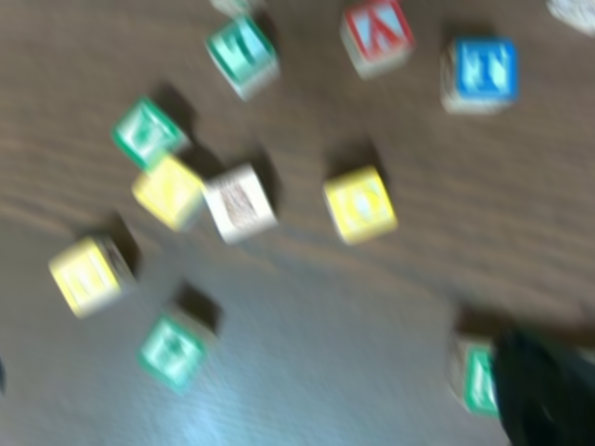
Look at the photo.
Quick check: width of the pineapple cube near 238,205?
32 millimetres
